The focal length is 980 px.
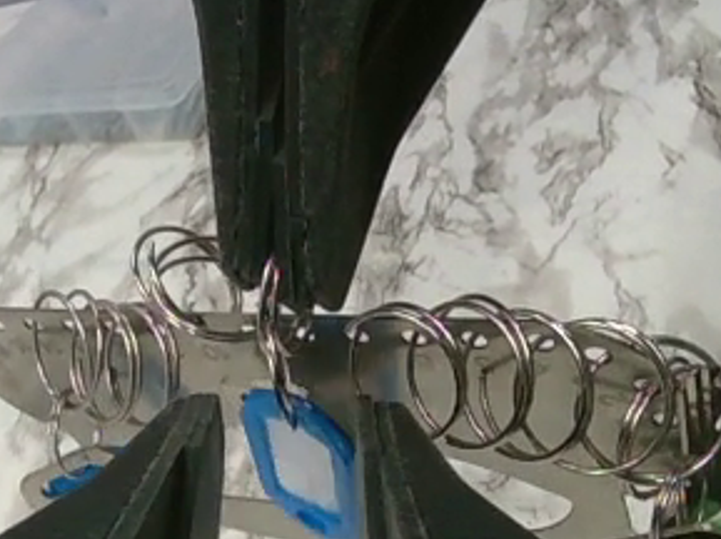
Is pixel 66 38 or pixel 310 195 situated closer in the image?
pixel 310 195

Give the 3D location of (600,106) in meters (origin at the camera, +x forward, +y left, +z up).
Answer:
(0.545, -0.131, 0.090)

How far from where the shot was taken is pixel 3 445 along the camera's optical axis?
50.3 centimetres

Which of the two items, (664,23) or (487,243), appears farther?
(664,23)

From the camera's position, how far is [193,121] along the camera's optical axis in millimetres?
645

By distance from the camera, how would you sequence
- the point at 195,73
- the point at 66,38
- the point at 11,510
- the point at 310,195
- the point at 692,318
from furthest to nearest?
the point at 66,38, the point at 195,73, the point at 11,510, the point at 692,318, the point at 310,195

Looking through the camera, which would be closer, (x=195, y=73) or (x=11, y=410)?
(x=11, y=410)

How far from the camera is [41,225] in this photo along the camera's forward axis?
63.5 cm

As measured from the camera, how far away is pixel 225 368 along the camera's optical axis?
0.548 feet

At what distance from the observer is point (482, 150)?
1.798ft

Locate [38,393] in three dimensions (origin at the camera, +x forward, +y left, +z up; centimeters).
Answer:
(19.9, 6.6, -2.5)

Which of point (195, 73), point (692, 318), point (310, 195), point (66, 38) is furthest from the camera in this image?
point (66, 38)

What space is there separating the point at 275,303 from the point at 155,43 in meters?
0.553

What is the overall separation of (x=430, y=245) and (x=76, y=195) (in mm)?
266

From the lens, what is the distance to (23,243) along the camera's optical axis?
24.70 inches

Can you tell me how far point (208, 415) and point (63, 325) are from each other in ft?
0.211

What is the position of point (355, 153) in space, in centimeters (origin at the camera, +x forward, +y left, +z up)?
(14.2, 0.1, 1.7)

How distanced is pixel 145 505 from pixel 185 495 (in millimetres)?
15

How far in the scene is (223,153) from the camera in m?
0.138

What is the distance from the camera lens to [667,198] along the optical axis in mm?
481

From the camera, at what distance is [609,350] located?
0.481 ft

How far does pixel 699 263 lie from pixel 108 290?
0.322 metres

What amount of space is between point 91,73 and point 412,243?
287mm
